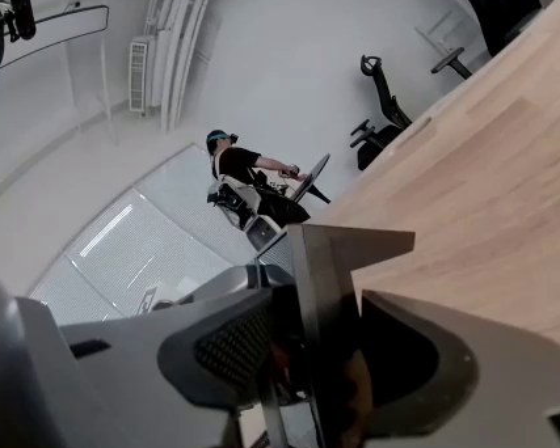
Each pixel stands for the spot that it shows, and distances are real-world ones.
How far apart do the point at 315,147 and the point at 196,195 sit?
64.40 inches

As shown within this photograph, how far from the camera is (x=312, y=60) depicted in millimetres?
1560

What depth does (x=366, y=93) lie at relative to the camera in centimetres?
154.9

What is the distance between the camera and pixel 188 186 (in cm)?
252.7

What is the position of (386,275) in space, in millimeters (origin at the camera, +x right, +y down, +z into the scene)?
(119, 63, 208)

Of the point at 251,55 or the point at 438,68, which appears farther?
the point at 251,55

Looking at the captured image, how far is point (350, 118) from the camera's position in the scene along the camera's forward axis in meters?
1.792

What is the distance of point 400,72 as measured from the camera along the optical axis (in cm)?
126.4

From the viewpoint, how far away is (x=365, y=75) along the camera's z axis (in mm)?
1435

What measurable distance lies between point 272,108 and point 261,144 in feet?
1.745

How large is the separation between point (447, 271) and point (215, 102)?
9.869ft

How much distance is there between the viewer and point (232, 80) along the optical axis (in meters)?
2.081

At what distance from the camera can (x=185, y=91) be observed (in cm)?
249.4

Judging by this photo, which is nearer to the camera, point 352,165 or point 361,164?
point 361,164

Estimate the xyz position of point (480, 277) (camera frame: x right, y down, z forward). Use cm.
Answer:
(14.4, 4.6, 10.2)

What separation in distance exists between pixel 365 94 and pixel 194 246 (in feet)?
8.064
